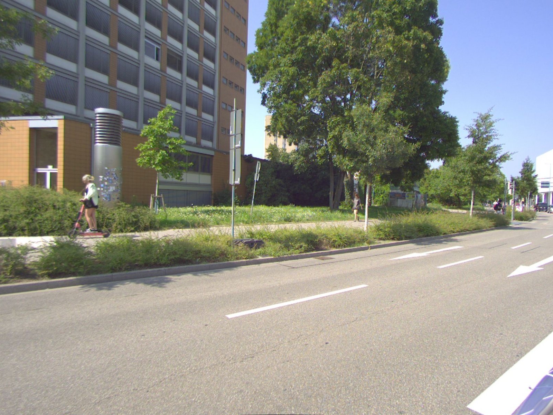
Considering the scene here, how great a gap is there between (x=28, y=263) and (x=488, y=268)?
9655 millimetres

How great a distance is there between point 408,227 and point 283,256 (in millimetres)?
7358

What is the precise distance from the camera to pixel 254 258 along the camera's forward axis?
27.8 ft

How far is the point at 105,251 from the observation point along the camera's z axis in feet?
24.7

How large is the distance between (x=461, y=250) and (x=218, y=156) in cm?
2170

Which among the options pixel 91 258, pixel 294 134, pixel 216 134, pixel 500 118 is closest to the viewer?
pixel 91 258

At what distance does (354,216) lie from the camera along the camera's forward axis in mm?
22652

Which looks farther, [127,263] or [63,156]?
[63,156]

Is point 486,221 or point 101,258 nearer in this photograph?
point 101,258

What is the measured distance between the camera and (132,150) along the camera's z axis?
21.6 meters

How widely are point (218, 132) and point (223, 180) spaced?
78.5 ft

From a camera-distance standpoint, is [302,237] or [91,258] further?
[302,237]

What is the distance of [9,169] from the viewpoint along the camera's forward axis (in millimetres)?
19214

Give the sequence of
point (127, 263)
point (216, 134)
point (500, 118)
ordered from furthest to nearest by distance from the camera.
point (216, 134) > point (500, 118) > point (127, 263)

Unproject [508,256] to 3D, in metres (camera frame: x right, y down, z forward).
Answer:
(6.72, 1.37, 9.85)

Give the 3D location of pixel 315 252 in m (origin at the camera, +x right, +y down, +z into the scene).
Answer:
(1.13, 1.23, 9.84)

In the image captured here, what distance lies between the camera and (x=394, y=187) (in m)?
38.4

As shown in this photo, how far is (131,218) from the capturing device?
40.5 ft

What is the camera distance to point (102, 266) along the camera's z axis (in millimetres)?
6813

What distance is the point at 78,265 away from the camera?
646 cm

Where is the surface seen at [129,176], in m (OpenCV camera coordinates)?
(-9.12, -1.85, 21.43)

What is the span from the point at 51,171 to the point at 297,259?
17.7 meters

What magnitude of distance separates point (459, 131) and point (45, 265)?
25.1 m
